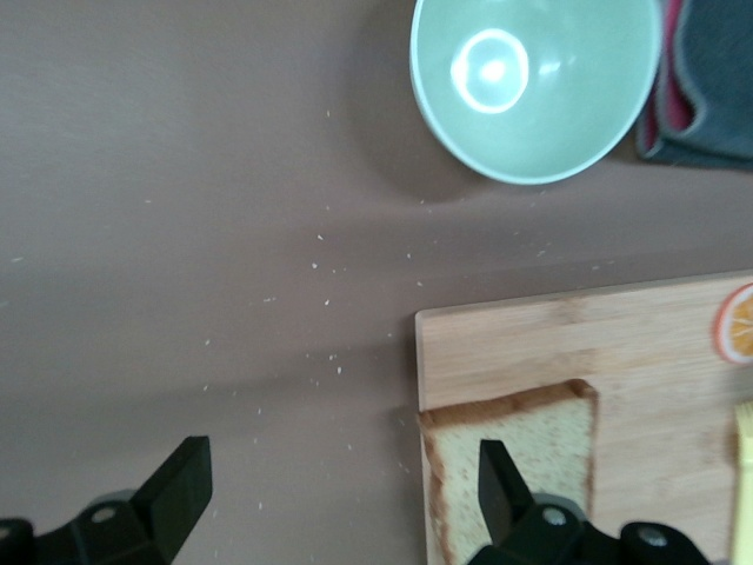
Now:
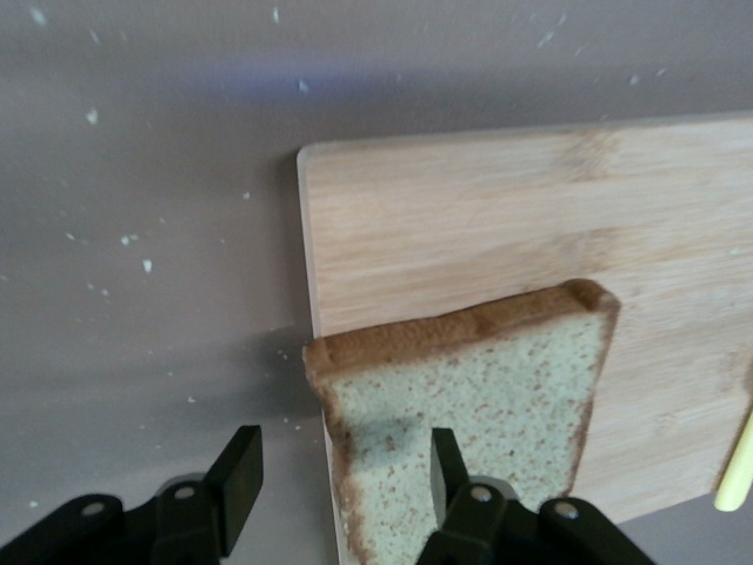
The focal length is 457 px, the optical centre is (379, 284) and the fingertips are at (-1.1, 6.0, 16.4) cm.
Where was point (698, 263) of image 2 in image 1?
[657, 369]
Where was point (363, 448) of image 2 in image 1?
[450, 475]
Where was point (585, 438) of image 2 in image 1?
[592, 485]
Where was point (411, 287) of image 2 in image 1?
[474, 382]
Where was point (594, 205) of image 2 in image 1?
[578, 336]
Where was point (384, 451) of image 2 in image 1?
[462, 479]
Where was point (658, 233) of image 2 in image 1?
[623, 351]
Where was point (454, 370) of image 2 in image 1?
[501, 430]
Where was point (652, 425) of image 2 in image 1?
[654, 486]
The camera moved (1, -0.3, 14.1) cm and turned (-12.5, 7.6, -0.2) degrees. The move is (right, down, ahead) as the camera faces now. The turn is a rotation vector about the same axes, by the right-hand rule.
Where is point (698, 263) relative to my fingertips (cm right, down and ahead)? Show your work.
In image 1: (657, 369)
Lens distortion: small
Without the rotation = (657, 369) rotated by (12.5, -7.6, 0.2) degrees = (576, 267)
Disparity in x = 576 − 698 = -122 px
Pixels from centre = 576 − 379 = 197 px
Depth = (focal length × move right − pixels from centre × move ahead) ÷ disparity = (457 × 1 − 197 × 14.1) ÷ (-122) = (457 − 2777.7) ÷ (-122) = -2320.7 ÷ (-122) = 19.0 cm
Right of the camera = (x − centre x) × depth ÷ focal length = (698 − 379) × 19.0 ÷ 457 = 13.3 cm
Down from the camera = (y − centre y) × depth ÷ focal length = (263 − 284) × 19.0 ÷ 457 = -0.9 cm
Offset = (right, down, depth) − fingertips = (13.3, -0.9, 19.0) − (-1.1, 6.0, 16.4) = (14.4, -6.9, 2.6) cm
Would the fingertips close on that exact spot? no
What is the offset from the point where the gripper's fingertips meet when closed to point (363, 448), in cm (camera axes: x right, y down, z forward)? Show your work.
In image 1: (450, 475)
Lens distortion: small
Without the rotation = (450, 475) rotated by (12.5, -7.6, 0.2) degrees = (386, 365)
Disparity in y = 365 − 448 = -83 px
Pixels from centre = 365 − 284 = 81 px
Depth = (focal length × move down − pixels from centre × move ahead) ÷ disparity = (457 × (-0.3) − 81 × 14.1) ÷ (-83) = (-137.1 − 1142.1) ÷ (-83) = -1279.2 ÷ (-83) = 15.4 cm
Right of the camera = (x − centre x) × depth ÷ focal length = (363 − 379) × 15.4 ÷ 457 = -0.5 cm
Down from the camera = (y − centre y) × depth ÷ focal length = (448 − 284) × 15.4 ÷ 457 = 5.5 cm
Offset = (right, down, depth) − fingertips = (-0.5, 5.5, 15.4) − (-1.1, 6.0, 16.4) = (0.6, -0.5, -1.0) cm
Would the fingertips close on that exact spot? yes
